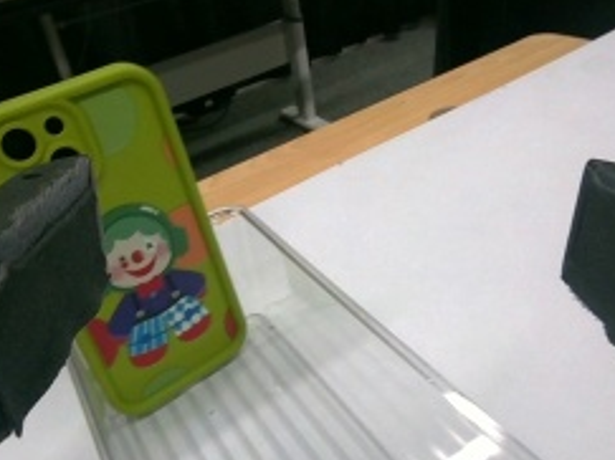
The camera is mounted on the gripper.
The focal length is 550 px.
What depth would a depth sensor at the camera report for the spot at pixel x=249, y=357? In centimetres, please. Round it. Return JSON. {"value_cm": 29}
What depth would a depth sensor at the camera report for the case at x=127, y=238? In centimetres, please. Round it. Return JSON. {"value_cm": 24}
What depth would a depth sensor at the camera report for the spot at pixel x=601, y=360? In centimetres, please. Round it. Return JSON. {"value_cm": 26}
